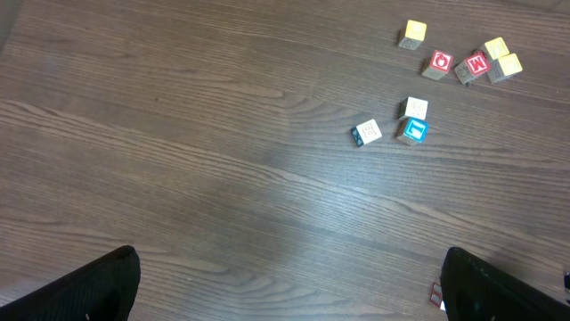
**Is the small pale block at (365, 133) beyond where the jaws end up after a 7 inches advance along their pointing direction? (yes/no)**
Yes.

**Horizontally speaking, is the small pale block at (365, 133) right of the tool tip? (yes/no)**
Yes.

